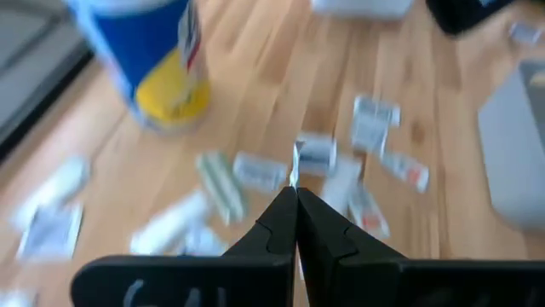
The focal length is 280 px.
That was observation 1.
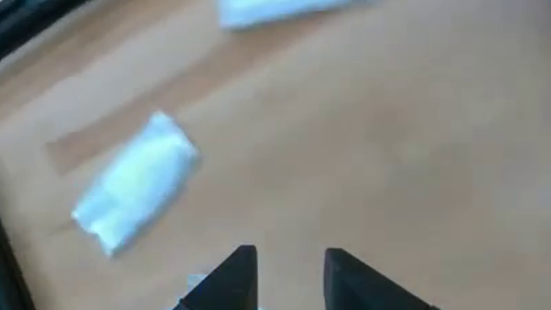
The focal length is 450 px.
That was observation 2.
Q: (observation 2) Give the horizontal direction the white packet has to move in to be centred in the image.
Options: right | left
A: right
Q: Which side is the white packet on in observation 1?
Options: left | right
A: right
